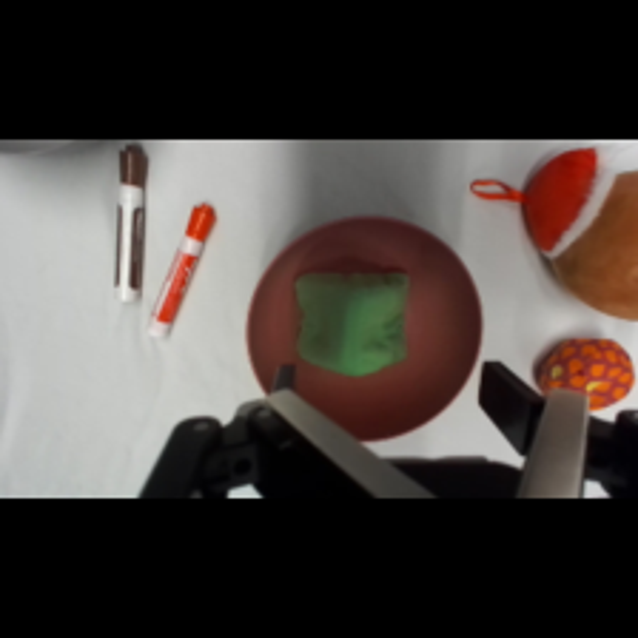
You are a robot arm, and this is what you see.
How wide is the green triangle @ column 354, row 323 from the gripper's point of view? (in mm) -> 86 millimetres
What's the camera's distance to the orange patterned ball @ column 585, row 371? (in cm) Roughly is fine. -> 29 centimetres
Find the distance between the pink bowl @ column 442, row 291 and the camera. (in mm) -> 276 millimetres
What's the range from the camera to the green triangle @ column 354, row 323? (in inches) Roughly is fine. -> 11 inches
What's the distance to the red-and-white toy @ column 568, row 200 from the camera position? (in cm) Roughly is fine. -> 25 centimetres
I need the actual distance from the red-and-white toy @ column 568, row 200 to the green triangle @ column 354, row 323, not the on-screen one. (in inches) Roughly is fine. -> 7 inches
